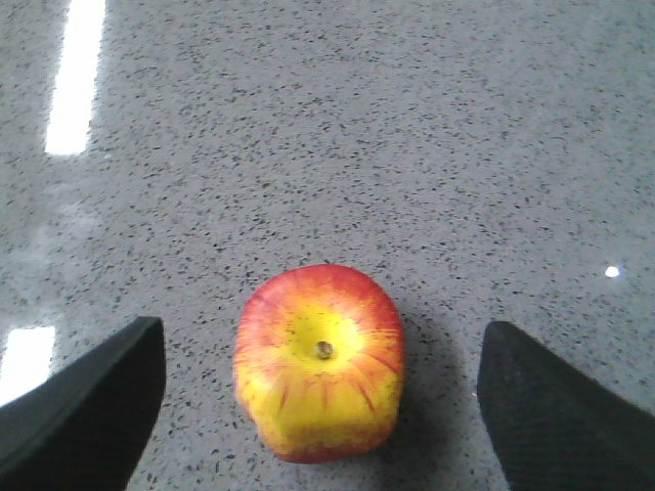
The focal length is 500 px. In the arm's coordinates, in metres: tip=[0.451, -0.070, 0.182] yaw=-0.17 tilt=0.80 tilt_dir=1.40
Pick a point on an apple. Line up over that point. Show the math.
Apple: at (319, 352)
Where the gripper would land: (320, 386)
Error right in the image: about -0.001 m
Error up in the image: about 0.011 m
Image right, in the arm's axes = (cos(yaw), sin(yaw)) = (cos(-0.17), sin(-0.17)) = (0.986, -0.169)
Image up, in the arm's axes = (-sin(yaw), cos(yaw)) = (0.169, 0.986)
Move = error right * image right + error up * image up = -0.001 * (0.986, -0.169) + 0.011 * (0.169, 0.986) = (0.001, 0.011) m
New position = tip + move = (0.451, -0.070) + (0.001, 0.011) = (0.452, -0.059) m
Distance to move = sqrt(0.001^2 + 0.011^2) = 0.011 m
Lined up before the move (within 0.02 m)? 0.011 < 0.02, so yes
